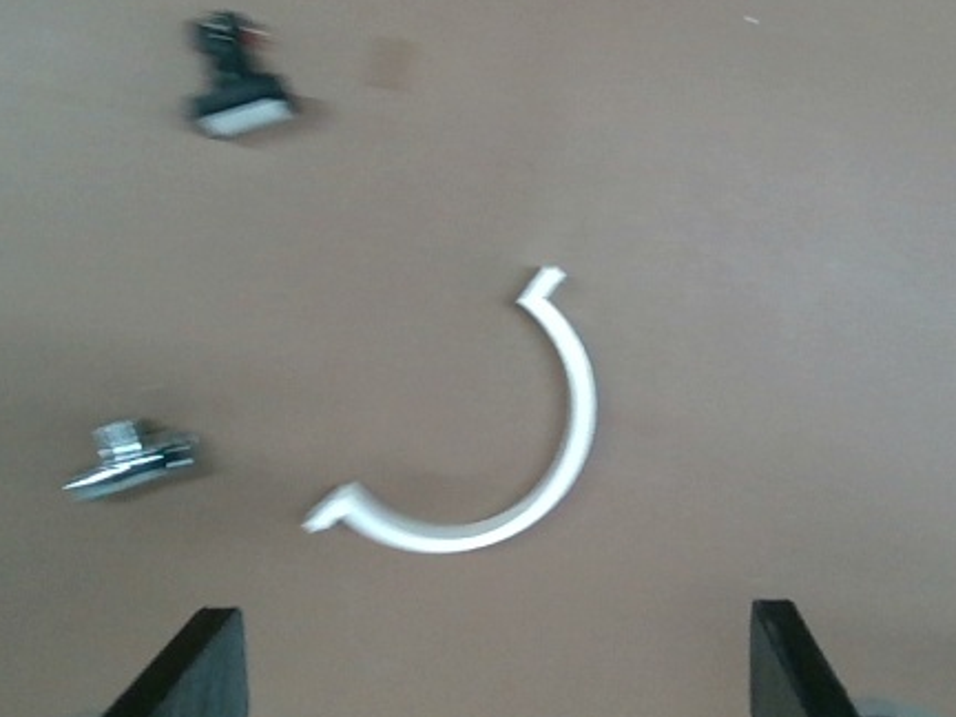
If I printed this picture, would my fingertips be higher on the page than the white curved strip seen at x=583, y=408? no
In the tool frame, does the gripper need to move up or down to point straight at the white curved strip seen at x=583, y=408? down
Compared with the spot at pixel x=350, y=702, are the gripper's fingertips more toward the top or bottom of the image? top
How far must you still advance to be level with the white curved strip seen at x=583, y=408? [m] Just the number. 0.328
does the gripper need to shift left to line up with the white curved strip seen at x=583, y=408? no
